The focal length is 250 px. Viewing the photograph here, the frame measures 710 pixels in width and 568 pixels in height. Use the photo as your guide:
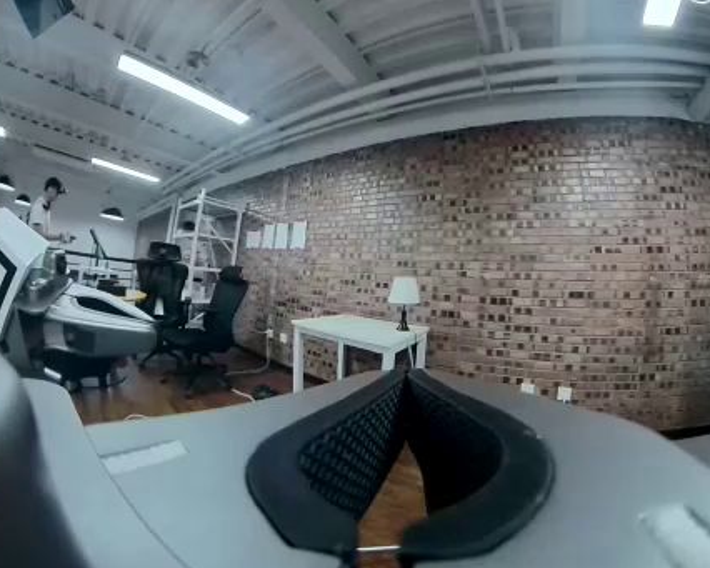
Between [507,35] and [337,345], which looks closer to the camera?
[507,35]

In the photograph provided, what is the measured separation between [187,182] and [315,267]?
3.84 metres

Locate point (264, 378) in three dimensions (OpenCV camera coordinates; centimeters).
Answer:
(-94.1, 97.6, 255.4)

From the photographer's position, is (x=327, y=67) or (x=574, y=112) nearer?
(x=574, y=112)

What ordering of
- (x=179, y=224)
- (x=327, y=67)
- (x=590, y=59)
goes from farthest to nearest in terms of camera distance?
(x=179, y=224) > (x=327, y=67) > (x=590, y=59)

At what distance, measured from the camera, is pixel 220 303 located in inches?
97.45

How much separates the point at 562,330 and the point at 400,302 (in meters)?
1.11

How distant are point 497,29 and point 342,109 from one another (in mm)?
1564

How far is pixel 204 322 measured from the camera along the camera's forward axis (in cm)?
231.2

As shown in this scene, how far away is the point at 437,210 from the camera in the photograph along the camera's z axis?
6.027ft

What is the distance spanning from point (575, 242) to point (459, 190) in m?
0.94

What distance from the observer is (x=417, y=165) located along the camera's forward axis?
194.5cm

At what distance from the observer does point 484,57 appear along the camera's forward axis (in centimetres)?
109.5

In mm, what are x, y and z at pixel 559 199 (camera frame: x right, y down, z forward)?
(1384, -556, 1295)

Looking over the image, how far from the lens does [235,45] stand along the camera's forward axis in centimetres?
161.7

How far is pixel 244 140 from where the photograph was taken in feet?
8.85

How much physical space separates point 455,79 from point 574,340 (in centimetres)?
225.9

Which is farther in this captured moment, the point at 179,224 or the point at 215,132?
the point at 179,224

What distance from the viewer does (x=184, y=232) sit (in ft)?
10.56

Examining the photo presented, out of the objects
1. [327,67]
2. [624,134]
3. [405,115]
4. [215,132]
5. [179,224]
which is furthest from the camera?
[179,224]

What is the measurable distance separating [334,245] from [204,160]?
2767 mm

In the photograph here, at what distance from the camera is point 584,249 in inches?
47.81

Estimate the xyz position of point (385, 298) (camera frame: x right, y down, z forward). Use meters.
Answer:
(0.254, 0.128, 2.098)
